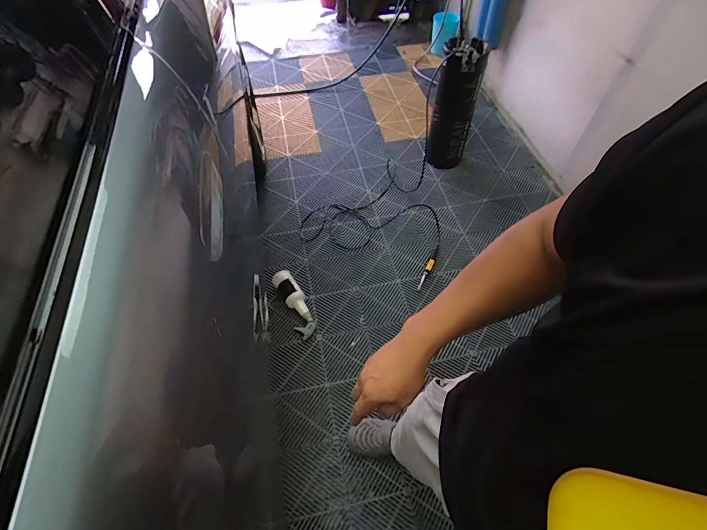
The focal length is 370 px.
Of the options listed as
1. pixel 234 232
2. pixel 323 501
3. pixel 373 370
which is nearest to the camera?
pixel 373 370

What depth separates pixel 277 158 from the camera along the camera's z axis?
2.01 m

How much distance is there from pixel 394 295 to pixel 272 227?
633 millimetres

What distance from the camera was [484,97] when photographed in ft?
7.15

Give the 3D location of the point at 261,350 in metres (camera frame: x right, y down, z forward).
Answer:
(-0.348, 0.322, 1.391)

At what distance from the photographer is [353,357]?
140.9cm

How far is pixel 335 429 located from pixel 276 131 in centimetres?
171.2

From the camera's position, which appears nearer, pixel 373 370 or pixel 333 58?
pixel 373 370

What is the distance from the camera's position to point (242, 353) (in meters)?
1.37

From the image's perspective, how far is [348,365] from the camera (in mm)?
1395

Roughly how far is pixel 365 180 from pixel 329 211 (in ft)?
0.89

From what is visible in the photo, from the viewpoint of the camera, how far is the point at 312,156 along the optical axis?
6.765 feet

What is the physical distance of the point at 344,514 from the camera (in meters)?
1.12

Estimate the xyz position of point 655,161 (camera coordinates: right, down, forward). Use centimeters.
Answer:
(16.6, -5.7, 20.2)

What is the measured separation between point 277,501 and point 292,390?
0.34 m

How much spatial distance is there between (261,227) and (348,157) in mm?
677

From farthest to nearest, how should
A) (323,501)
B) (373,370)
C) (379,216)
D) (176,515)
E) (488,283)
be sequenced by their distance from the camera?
(379,216) → (323,501) → (176,515) → (373,370) → (488,283)

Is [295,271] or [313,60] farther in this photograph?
[313,60]

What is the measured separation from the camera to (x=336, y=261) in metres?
1.65

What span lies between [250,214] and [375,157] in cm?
74.8

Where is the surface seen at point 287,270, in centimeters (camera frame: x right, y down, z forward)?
(-28.1, 2.5, 157.7)

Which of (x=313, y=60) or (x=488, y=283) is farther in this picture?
(x=313, y=60)

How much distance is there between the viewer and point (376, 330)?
1.47m
